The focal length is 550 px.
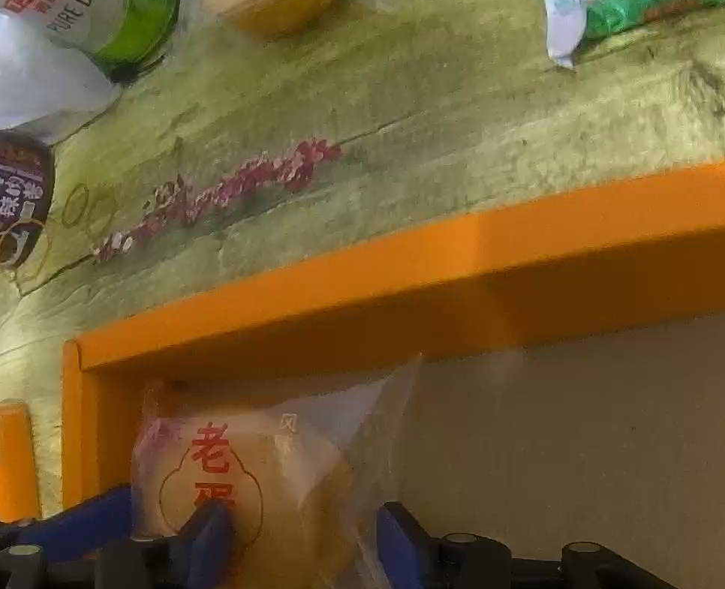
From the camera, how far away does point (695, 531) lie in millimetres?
132

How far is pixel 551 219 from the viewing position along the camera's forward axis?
0.121m

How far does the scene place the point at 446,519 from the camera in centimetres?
17.0

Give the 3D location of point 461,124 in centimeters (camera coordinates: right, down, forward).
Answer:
(3.6, -6.2, 19.6)

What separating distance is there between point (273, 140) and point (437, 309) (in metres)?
0.134

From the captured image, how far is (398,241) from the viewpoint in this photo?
0.143 meters

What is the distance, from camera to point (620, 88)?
0.168 metres

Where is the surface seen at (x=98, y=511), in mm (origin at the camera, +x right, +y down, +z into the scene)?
(-93, 75, 174)

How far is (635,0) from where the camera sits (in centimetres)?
14.9

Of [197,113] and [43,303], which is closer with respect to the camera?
[197,113]

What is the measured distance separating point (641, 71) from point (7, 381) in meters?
0.410

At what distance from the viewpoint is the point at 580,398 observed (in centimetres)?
15.9

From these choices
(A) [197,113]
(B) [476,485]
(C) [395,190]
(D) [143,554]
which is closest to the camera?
(D) [143,554]

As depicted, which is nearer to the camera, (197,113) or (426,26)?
(426,26)

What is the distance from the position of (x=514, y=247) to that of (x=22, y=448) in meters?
0.316

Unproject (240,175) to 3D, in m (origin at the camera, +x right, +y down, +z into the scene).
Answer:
(-0.054, -0.055, 0.249)

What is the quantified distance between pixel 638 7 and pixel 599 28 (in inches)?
0.65

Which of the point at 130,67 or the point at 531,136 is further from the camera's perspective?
the point at 130,67

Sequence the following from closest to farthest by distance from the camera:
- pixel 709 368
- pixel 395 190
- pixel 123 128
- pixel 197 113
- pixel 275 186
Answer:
pixel 709 368 < pixel 395 190 < pixel 275 186 < pixel 197 113 < pixel 123 128

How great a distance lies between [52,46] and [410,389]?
28.7cm

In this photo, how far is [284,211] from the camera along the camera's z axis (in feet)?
0.754

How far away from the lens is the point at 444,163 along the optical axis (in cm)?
19.7

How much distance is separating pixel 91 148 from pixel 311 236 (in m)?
0.210
